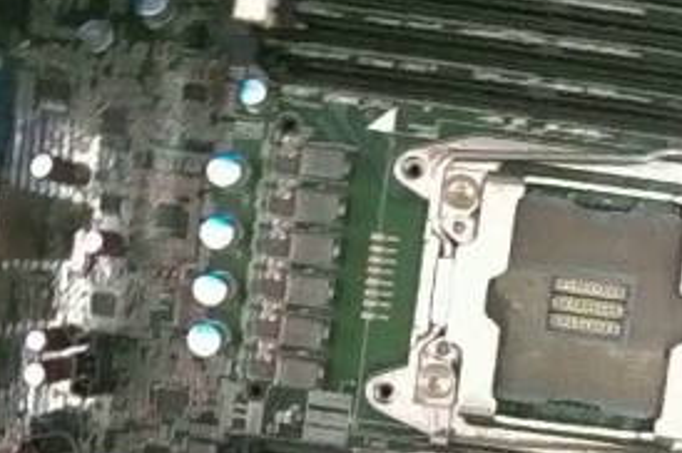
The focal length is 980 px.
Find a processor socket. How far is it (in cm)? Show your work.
Location: (593, 284)
Endpoints: (572, 444), (590, 153)
Size in the image = √((590 − 572)² + (444 − 153)²) = 292 px
True size ≈ 7.2 cm
Distance = focal length × true size ÷ size in the image = 980 × 7.2 ÷ 292 = 24.2 cm
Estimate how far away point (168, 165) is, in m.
0.244
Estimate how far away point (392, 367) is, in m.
0.246
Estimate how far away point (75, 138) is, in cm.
24.4
